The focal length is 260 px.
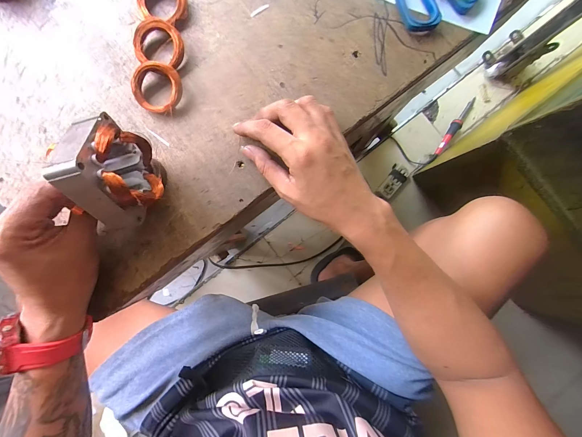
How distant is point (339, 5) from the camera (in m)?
0.29

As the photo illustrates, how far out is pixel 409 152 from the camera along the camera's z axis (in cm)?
80.8

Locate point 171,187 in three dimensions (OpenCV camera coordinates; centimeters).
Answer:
(-13.0, -3.4, 28.4)

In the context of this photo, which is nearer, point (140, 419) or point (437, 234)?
point (437, 234)

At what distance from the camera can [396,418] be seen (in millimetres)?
349

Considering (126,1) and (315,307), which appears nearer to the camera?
(126,1)

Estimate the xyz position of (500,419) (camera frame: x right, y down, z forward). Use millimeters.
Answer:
(183, 176, 228)

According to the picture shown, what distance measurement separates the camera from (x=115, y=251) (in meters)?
0.28

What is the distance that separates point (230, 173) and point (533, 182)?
0.51 metres

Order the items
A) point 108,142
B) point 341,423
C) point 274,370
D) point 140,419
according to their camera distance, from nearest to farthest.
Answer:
point 108,142 < point 341,423 < point 274,370 < point 140,419

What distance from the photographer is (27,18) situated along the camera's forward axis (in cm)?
28.7

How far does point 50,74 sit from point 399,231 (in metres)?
0.41

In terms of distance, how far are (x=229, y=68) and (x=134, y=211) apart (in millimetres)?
185

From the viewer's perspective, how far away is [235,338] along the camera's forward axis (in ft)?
1.28

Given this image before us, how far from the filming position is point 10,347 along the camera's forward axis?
0.22m

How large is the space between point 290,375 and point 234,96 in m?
0.34

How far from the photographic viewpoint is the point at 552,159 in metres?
0.40

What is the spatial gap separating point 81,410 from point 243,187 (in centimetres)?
28.3

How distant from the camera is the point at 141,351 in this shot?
41.1 centimetres

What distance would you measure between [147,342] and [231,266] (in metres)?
0.37

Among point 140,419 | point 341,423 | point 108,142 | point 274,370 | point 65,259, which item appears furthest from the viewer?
point 140,419

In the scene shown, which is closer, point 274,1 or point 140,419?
point 274,1

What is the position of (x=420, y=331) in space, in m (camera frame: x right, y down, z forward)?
(0.135, 0.118, 0.272)
